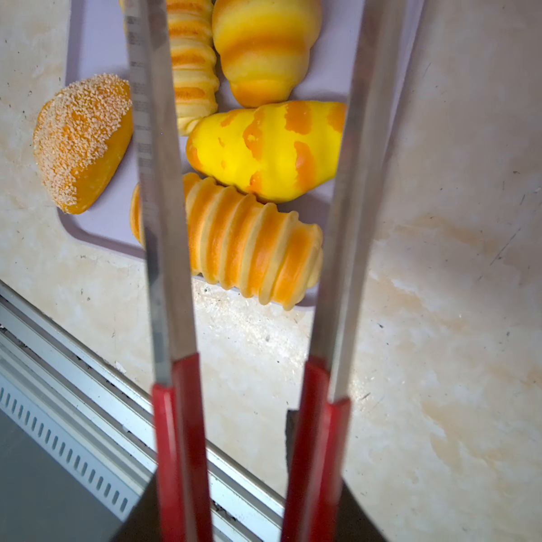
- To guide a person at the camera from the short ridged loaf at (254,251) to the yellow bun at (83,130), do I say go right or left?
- Left
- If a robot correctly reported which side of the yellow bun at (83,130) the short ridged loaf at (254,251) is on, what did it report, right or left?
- Right
